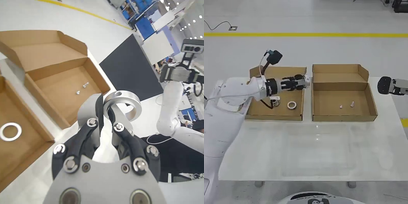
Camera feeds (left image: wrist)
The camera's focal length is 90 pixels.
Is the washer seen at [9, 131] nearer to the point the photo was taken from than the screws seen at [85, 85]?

yes

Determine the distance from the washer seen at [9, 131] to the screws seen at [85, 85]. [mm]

333 mm

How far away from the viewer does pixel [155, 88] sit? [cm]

105.2 cm

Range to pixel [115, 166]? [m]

0.058 m

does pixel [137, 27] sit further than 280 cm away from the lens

yes

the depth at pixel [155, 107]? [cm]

346.7 cm

